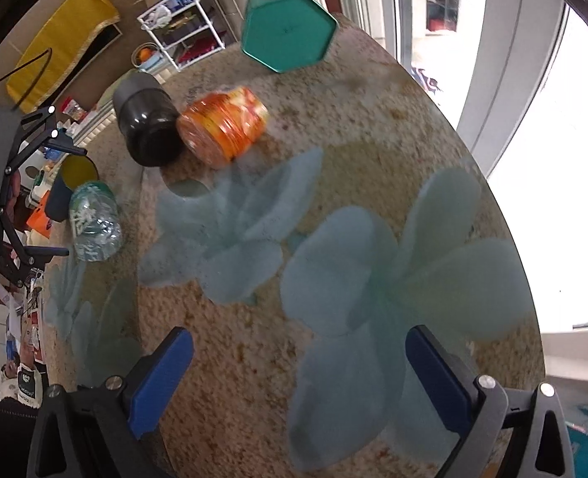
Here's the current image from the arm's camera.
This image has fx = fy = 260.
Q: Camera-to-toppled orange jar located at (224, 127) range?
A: about 178 mm
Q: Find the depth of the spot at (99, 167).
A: about 327 mm
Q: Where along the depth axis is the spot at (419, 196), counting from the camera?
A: about 170 mm
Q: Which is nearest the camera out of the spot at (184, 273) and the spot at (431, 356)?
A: the spot at (431, 356)
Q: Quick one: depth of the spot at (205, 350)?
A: about 175 mm
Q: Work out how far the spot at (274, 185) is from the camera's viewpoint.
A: about 206 mm
